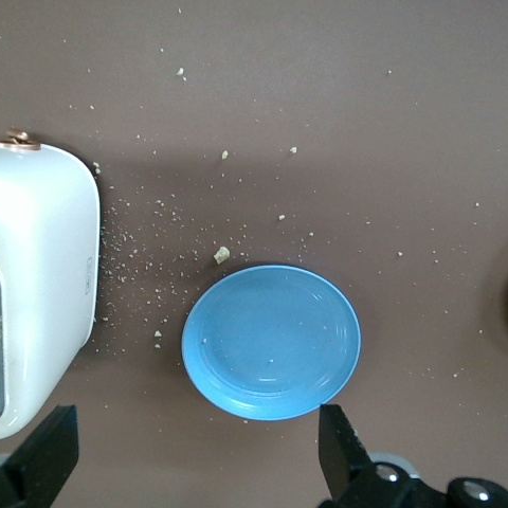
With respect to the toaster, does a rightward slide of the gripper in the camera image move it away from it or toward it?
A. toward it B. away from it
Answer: B
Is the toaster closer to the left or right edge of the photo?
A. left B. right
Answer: A
